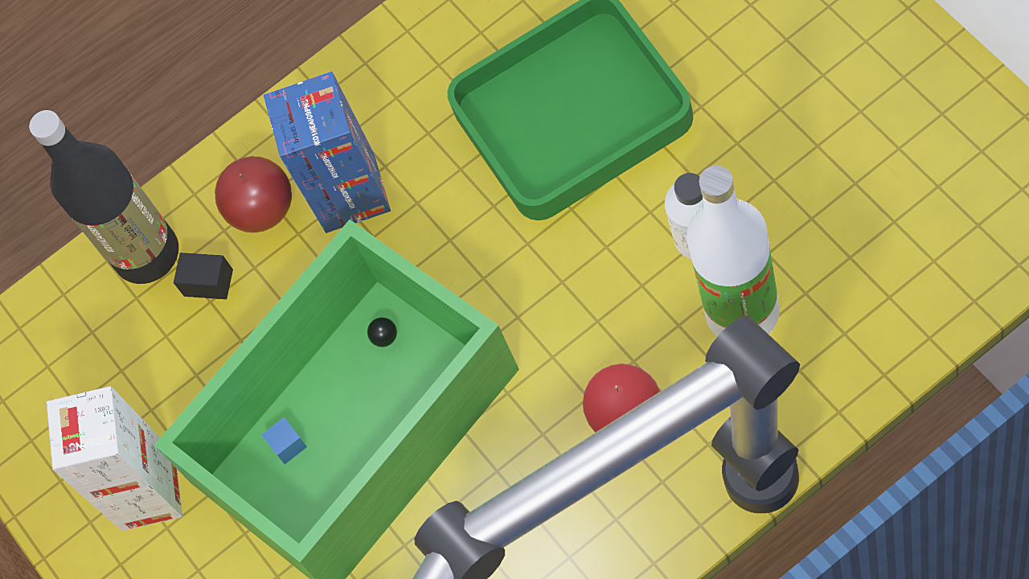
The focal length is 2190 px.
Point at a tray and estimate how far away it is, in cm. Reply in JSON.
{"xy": [570, 106], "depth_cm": 236.1}
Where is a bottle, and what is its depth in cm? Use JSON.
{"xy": [731, 256], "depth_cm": 204.0}
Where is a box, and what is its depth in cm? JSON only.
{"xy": [326, 152], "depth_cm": 220.6}
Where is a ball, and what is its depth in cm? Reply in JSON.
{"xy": [382, 332], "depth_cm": 226.0}
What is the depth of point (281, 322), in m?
2.198
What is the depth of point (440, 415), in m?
2.153
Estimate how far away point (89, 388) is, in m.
2.329
